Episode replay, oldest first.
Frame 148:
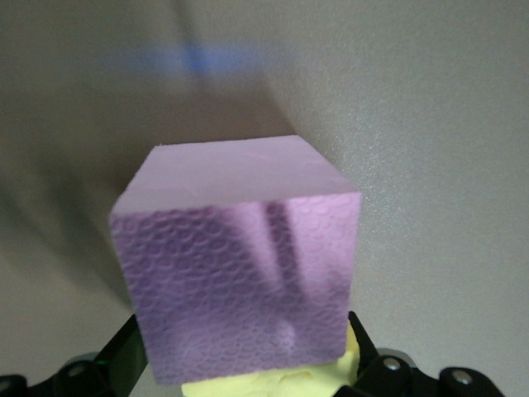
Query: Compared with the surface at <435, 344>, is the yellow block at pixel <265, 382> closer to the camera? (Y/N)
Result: Y
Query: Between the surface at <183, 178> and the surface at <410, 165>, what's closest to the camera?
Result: surface at <183, 178>
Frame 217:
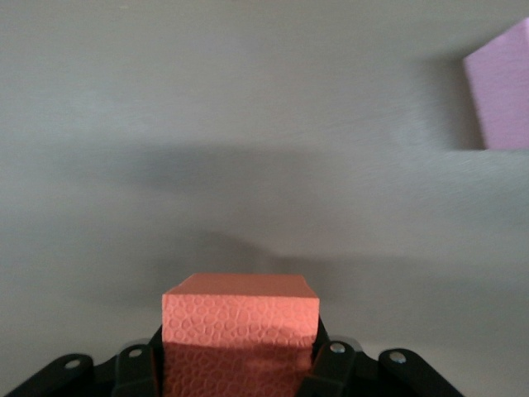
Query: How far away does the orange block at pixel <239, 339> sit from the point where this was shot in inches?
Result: 4.7
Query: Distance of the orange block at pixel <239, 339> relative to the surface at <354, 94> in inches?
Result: 6.6
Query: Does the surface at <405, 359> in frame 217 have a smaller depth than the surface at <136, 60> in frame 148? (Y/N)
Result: Y
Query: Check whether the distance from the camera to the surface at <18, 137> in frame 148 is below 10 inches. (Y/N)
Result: Y
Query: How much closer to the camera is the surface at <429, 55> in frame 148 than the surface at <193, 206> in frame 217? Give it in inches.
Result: 4.5
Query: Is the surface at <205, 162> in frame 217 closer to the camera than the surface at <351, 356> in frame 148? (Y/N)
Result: N
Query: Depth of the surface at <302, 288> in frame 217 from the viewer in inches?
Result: 5.6
